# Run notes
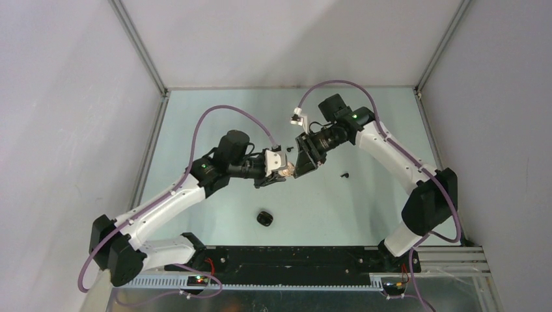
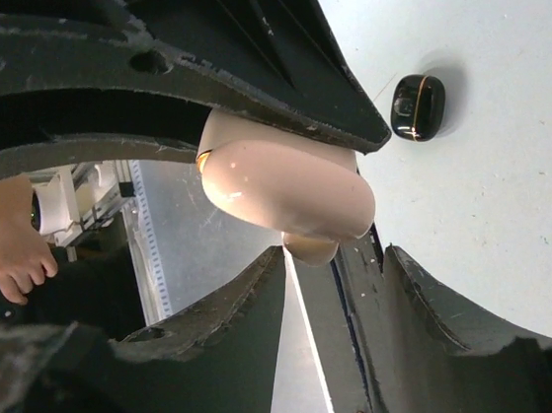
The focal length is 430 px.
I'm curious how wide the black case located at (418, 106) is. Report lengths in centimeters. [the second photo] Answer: 4.2 cm
